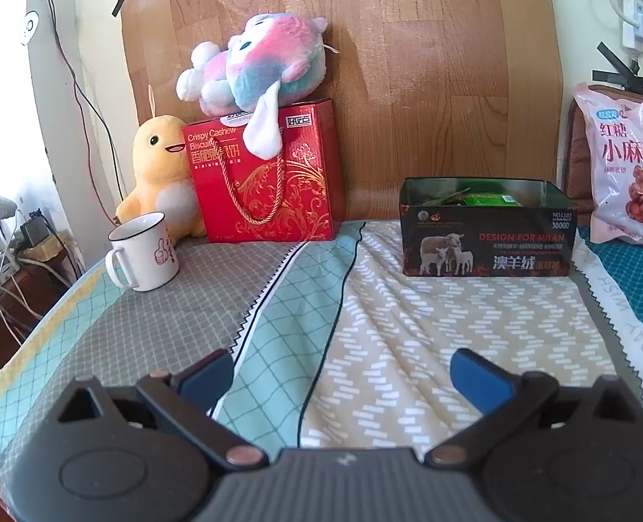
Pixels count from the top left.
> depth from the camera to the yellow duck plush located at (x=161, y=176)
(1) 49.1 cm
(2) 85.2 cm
(1)
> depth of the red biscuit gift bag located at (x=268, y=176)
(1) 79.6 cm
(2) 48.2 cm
(2)
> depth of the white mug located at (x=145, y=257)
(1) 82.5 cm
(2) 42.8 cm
(2)
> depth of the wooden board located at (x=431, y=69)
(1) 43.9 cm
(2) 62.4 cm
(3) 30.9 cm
(1)
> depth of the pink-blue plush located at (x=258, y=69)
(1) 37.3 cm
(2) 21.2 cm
(1)
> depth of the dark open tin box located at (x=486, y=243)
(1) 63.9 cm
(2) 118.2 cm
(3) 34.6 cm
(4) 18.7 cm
(3)
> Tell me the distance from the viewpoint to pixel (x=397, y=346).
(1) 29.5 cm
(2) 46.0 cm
(1)
